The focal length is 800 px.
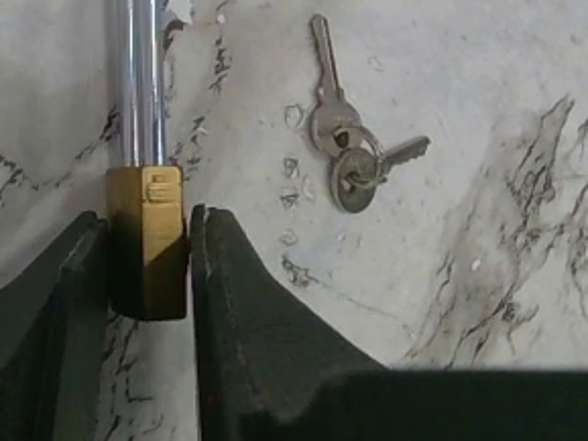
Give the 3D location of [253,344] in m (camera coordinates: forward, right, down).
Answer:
(0.086, -0.004, 0.013)

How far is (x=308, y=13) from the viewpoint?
18.6 cm

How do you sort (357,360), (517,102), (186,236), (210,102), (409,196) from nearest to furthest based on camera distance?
(357,360) < (186,236) < (210,102) < (409,196) < (517,102)

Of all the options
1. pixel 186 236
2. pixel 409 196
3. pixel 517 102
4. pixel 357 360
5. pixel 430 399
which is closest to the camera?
pixel 430 399

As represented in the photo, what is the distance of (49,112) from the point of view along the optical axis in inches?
5.86

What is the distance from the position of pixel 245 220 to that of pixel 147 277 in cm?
4.2

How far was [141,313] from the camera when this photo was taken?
0.14m

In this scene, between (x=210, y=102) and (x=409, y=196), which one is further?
(x=409, y=196)

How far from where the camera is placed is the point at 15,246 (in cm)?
14.6

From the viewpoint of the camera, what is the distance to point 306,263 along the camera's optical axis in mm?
187

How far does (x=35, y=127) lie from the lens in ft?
0.48

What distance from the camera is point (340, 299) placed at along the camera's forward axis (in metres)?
0.19

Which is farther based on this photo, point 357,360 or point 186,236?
point 186,236

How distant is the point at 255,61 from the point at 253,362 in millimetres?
110

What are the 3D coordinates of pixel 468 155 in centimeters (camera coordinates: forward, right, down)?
(21.8, 4.6, -1.8)

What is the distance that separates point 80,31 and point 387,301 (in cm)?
9.9

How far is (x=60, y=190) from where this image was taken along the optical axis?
0.15m

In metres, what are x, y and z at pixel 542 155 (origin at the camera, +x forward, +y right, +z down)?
(0.236, 0.070, -0.019)

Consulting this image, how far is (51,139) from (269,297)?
0.07 meters

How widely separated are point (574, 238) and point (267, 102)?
0.368ft

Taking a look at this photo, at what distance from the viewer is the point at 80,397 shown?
0.319ft

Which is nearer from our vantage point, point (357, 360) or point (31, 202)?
point (357, 360)

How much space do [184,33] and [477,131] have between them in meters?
0.09
